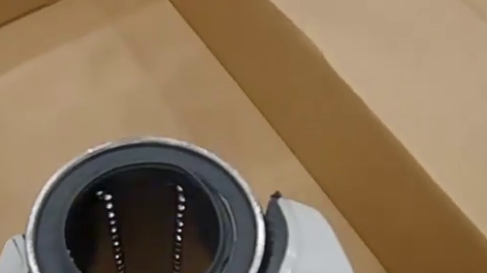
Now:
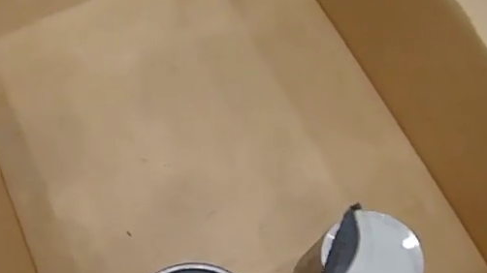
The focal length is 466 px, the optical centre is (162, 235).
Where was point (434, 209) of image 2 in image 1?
[330, 222]
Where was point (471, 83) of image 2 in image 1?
[334, 105]
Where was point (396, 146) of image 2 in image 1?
[292, 170]
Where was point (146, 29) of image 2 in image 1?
[65, 90]
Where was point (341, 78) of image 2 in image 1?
[239, 116]
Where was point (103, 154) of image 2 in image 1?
[27, 202]
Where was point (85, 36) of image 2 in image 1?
[10, 100]
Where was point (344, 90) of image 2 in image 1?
[242, 126]
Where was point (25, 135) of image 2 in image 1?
out of view
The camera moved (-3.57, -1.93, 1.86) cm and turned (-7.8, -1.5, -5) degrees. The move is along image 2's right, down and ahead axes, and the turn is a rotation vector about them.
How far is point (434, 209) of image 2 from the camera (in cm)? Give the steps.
In image 1: (330, 222)
Lens distortion: too large to triangulate
Depth: about 22.4 cm
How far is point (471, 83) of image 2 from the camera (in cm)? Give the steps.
In image 1: (334, 105)
Lens distortion: too large to triangulate
Depth: about 18.6 cm
